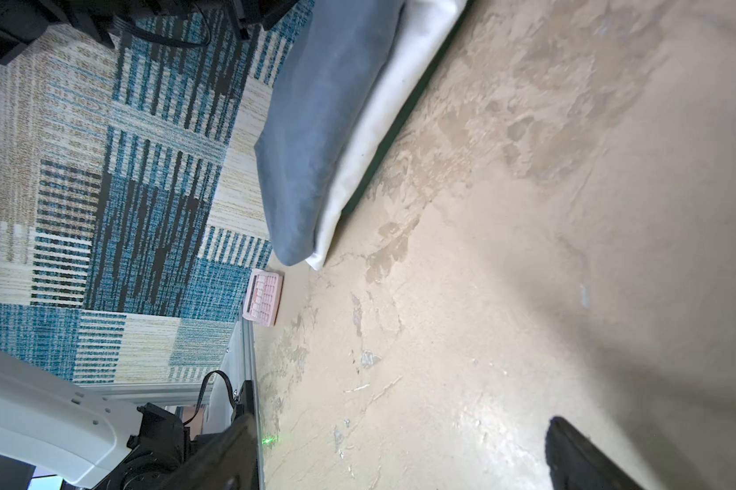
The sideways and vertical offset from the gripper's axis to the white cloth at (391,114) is 0.4cm left and 7.9cm up.
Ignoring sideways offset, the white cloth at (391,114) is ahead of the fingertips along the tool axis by 18.8cm.
